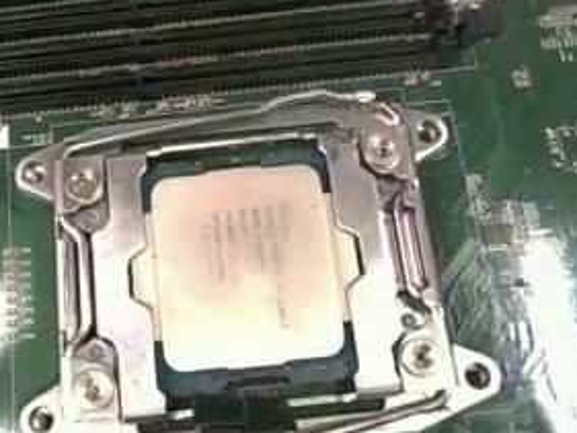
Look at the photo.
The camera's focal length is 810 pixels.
Q: Give me the depth of the socket located at column 77, row 271. Give it in cm.
A: 18.5 centimetres
Q: How far from the camera would you say point column 522, row 1 is? Give it in cm.
A: 21.0 centimetres
Q: what is distance of point column 360, row 85 to the camera
Give it in cm.
A: 20.3 centimetres
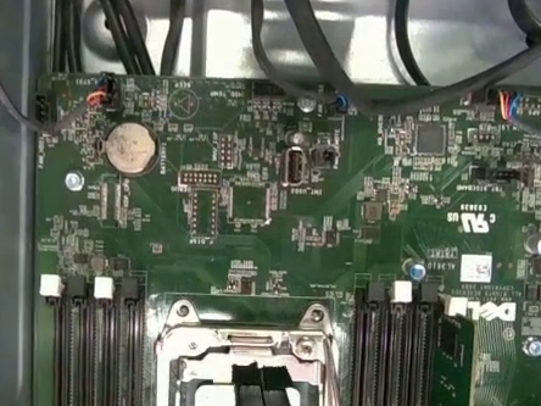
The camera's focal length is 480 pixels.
Q: Give me the depth of the green motherboard located at column 210, row 249. Give it in cm.
A: 20.1 centimetres
Q: How far from the camera would you say point column 62, row 206 is? Give it in cm.
A: 19.5 centimetres
Q: what is distance of point column 135, row 326 to the camera
Give it in cm.
A: 19.7 centimetres
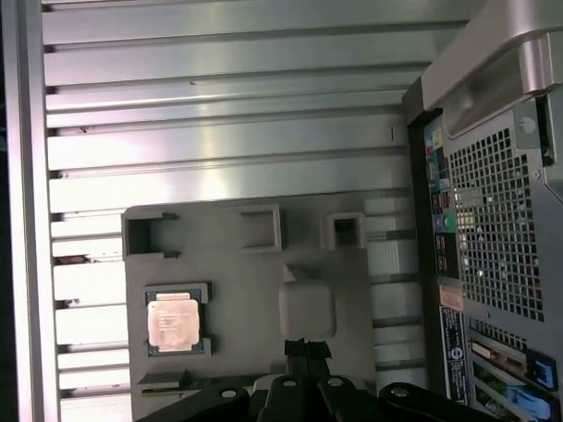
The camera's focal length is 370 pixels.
Q: Give me the depth of the slatted table located at column 221, row 184. Give it in cm.
A: 33.7 centimetres
Q: How far from the camera would you say point column 495, row 368 is? Give it in cm.
A: 25.7 centimetres
Q: what is distance of point column 247, row 256 to the camera
Give it in cm.
A: 32.8 centimetres
